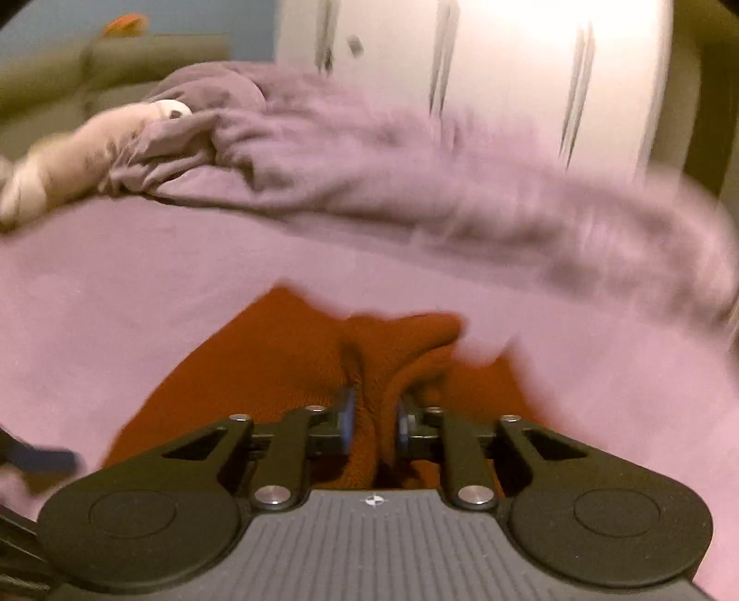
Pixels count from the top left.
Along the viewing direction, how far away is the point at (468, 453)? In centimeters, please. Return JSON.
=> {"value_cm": 7.2}
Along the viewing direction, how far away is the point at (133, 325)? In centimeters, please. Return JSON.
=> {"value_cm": 29.4}
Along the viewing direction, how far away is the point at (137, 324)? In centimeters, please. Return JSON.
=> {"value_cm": 29.6}
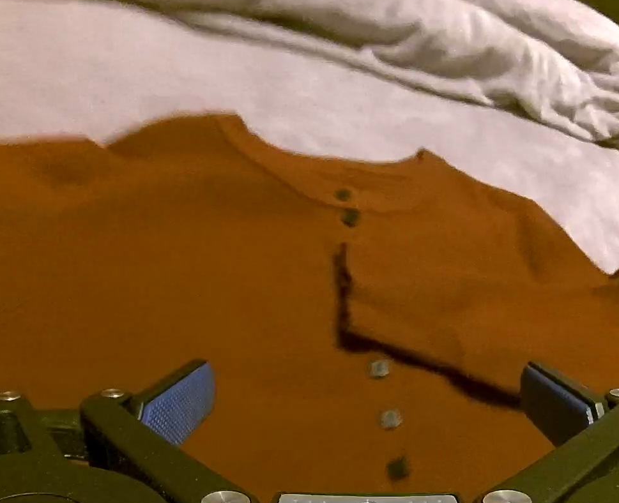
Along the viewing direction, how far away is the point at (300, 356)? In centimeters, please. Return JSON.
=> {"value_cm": 23.5}
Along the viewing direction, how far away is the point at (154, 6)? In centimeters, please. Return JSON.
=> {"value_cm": 47.1}
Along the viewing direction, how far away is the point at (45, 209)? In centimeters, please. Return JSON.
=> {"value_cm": 23.9}
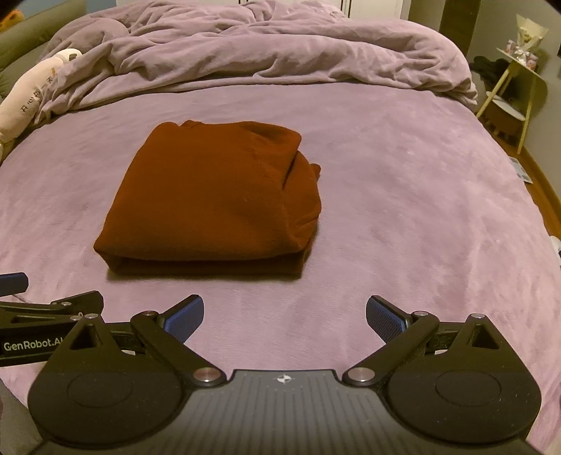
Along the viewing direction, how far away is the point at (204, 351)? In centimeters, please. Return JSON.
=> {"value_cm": 20.7}
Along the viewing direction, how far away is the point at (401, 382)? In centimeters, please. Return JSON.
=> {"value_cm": 5.0}
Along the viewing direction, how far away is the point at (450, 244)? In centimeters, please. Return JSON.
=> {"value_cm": 26.7}
